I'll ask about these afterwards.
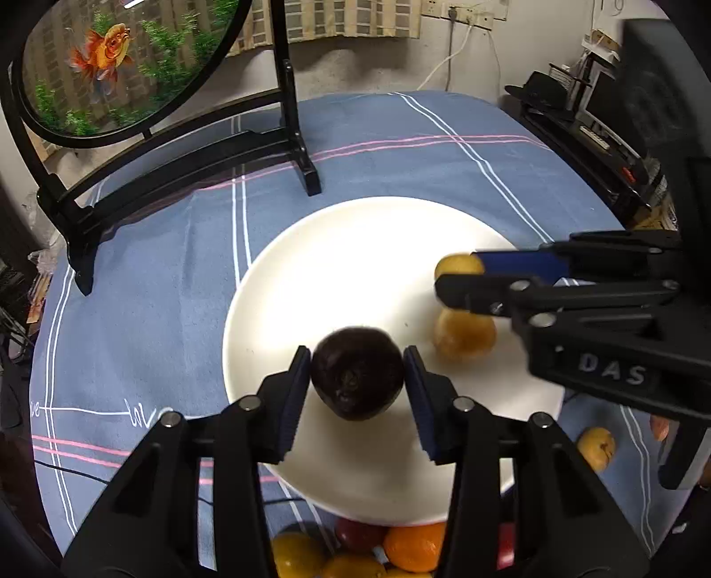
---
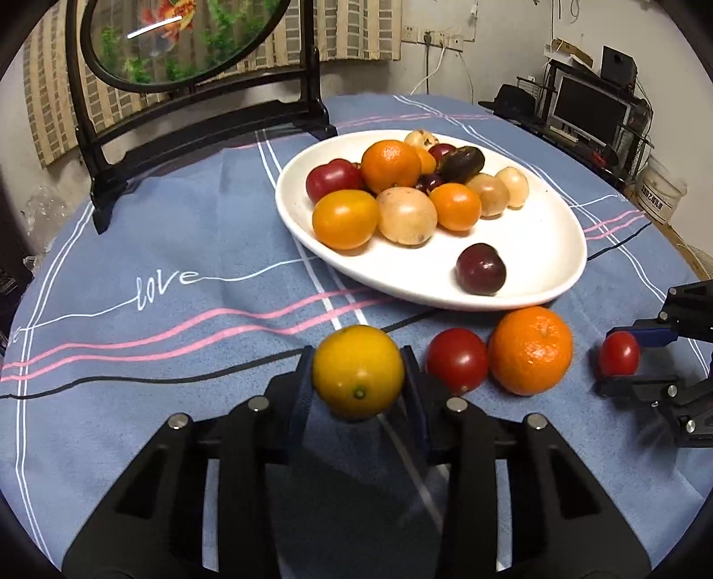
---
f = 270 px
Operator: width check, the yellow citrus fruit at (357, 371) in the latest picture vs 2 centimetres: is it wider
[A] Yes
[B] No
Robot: [A]
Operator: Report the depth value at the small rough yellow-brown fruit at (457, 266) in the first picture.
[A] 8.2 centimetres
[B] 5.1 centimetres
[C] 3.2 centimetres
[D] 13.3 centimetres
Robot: [D]
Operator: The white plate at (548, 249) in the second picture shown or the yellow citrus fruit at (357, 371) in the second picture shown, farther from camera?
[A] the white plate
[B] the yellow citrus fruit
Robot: [A]
